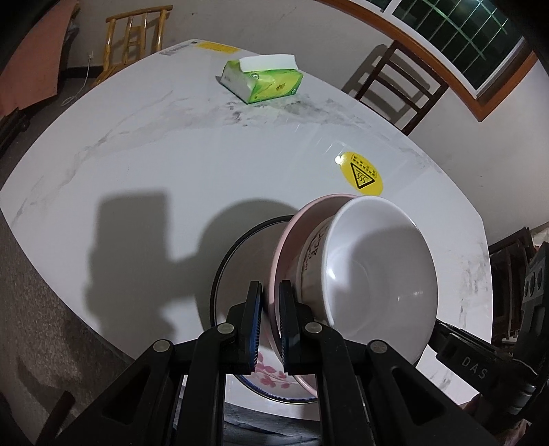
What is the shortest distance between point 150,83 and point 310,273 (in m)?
0.46

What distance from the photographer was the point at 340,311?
0.488 ft

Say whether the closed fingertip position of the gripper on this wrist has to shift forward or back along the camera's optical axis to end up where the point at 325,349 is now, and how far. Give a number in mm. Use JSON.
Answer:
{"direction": "back", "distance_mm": 67}

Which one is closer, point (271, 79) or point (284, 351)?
point (284, 351)

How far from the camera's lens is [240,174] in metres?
0.26

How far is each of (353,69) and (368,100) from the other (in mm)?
200

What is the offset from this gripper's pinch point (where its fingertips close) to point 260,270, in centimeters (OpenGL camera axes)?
(-1.1, 0.1, -5.4)

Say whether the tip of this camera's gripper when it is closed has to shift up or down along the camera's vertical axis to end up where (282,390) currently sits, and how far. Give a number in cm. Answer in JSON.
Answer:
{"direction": "down", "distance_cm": 10.0}

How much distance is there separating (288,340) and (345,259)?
0.10 m

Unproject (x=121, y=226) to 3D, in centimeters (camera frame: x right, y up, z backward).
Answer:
(-16.9, 0.8, -19.1)

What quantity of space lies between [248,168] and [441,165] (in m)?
1.42

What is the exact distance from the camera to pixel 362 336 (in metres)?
0.14

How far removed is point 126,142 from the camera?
230mm

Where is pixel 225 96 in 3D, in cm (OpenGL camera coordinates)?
(-8.9, 25.1, -32.3)

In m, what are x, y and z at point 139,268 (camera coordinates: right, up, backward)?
(-0.137, -0.036, -0.183)

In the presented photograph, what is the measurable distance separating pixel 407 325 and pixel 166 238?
0.24 m

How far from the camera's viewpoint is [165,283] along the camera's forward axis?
0.613 ft

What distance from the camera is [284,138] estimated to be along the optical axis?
0.32m

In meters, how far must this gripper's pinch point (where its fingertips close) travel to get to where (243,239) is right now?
0.07

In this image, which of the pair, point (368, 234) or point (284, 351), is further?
point (368, 234)

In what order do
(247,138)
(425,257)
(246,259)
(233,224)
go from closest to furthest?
(425,257), (246,259), (233,224), (247,138)

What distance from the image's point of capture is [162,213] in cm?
21.2

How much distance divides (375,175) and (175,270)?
36.4 centimetres

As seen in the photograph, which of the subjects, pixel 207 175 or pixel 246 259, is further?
pixel 207 175

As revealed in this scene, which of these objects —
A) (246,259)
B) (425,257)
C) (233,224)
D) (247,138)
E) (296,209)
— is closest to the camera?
(425,257)

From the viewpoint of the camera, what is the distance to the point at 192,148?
257 mm

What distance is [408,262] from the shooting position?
5.74 inches
